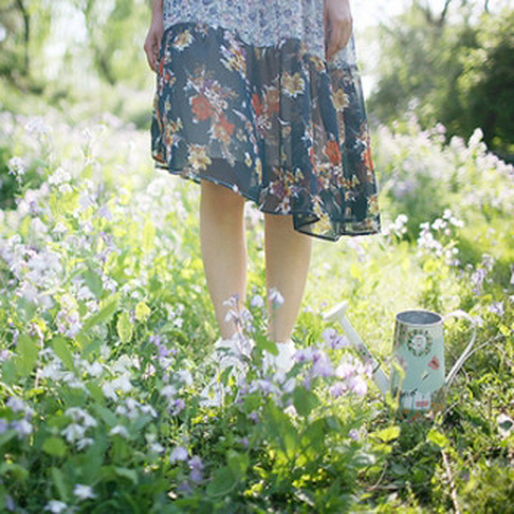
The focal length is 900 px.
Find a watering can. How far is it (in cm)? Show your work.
Location: (411, 357)
Opposite edges: (338, 304), (448, 385)
Size in the image = sqrt((448 - 338)^2 + (385 - 304)^2) = 137 px
Real size ≈ 32.0 cm
Depth = focal length * real size / size in the image = 900 * 32.0 / 137 = 210.2 cm
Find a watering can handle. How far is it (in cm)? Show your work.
Location: (467, 348)
Opposite edges: (448, 384), (464, 312)
Size in the image = sqrt((464 - 448)^2 + (384 - 312)^2) = 74 px
Real size ≈ 18.3 cm
Depth = focal length * real size / size in the image = 900 * 18.3 / 74 = 222.6 cm
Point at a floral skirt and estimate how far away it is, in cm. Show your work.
Location: (266, 128)
Opposite edges: (160, 55), (378, 204)
Size in the image = sqrt((378 - 160)^2 + (204 - 55)^2) = 264 px
Real size ≈ 63.9 cm
Depth = focal length * real size / size in the image = 900 * 63.9 / 264 = 217.8 cm
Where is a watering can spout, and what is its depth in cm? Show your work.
Location: (359, 344)
Opposite edges: (334, 307), (388, 391)
Size in the image = sqrt((388 - 334)^2 + (391 - 307)^2) = 100 px
Real size ≈ 25.1 cm
Depth = focal length * real size / size in the image = 900 * 25.1 / 100 = 225.9 cm
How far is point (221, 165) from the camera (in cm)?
211.3
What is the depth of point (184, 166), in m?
2.119
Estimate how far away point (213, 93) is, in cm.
211.7
